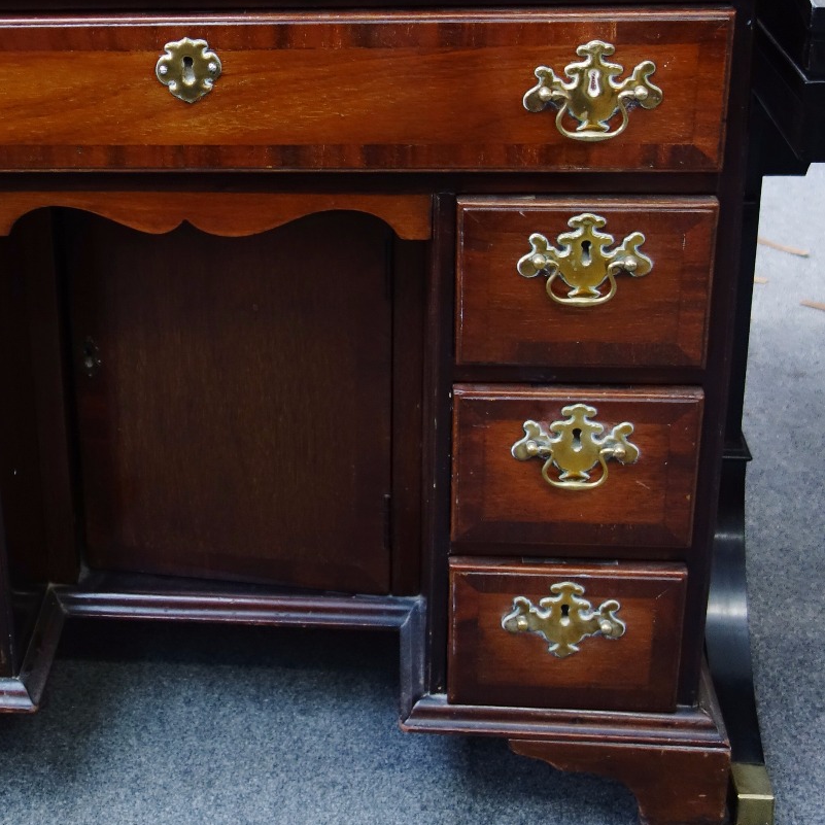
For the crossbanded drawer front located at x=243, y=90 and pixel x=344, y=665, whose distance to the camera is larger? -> pixel x=344, y=665
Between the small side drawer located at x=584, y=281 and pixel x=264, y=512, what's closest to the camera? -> small side drawer located at x=584, y=281
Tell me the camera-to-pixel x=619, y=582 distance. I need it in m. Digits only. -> 1.80
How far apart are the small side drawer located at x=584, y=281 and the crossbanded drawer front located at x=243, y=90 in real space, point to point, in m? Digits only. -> 0.29
